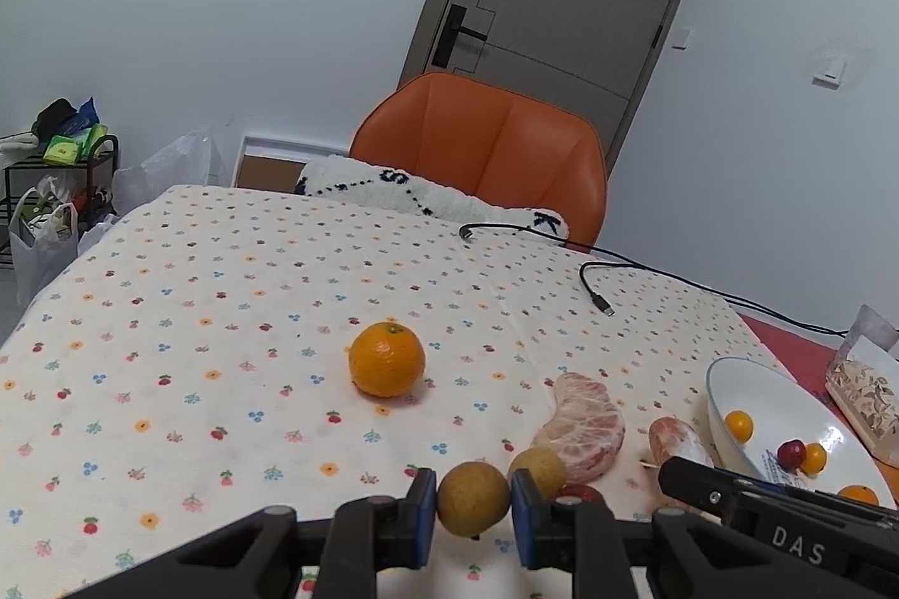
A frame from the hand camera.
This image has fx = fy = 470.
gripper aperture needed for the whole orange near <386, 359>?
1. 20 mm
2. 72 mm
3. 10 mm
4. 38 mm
4.
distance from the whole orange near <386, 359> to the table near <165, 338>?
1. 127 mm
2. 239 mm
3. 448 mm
1.
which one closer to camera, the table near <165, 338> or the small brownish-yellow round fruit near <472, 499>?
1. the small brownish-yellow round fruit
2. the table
1.
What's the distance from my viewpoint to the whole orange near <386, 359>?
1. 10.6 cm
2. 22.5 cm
2.
